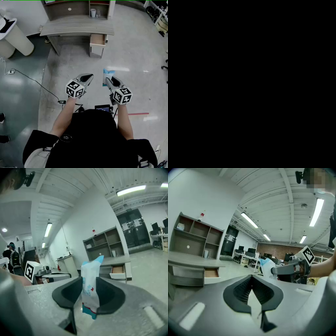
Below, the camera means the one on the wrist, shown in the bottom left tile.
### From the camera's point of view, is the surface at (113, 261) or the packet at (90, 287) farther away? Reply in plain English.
For the packet at (90, 287) versus the surface at (113, 261), the deeper object is the surface at (113, 261).

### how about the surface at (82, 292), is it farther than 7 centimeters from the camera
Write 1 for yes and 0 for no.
1

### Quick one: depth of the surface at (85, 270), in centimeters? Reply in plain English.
Looking through the camera, the surface at (85, 270) is about 10.0 centimeters away.

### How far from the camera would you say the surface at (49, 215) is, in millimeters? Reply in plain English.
The range from the camera to the surface at (49, 215) is 1601 millimeters.

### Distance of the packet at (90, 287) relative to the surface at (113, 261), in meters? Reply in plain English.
The surface at (113, 261) and the packet at (90, 287) sit about 0.773 meters from each other.

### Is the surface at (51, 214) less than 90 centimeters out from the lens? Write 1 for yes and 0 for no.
0

